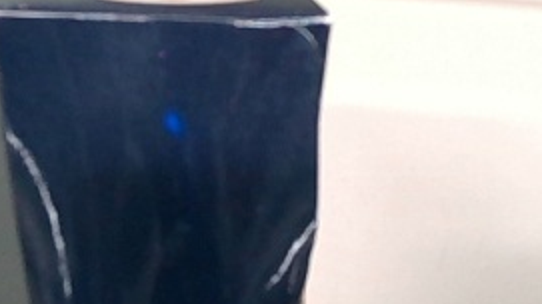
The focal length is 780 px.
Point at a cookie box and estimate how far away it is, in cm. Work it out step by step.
Position in the image: (165, 241)
Edge pixels: (26, 278), (312, 233)
Apparent size = sqrt((312 - 26)^2 + (278 - 233)^2) = 290 px
Real size: about 3.5 cm
Distance = focal length * real size / apparent size = 780 * 3.5 / 290 = 9.4 cm
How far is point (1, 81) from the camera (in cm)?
8.7
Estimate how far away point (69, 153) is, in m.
0.09
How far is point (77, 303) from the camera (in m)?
0.09
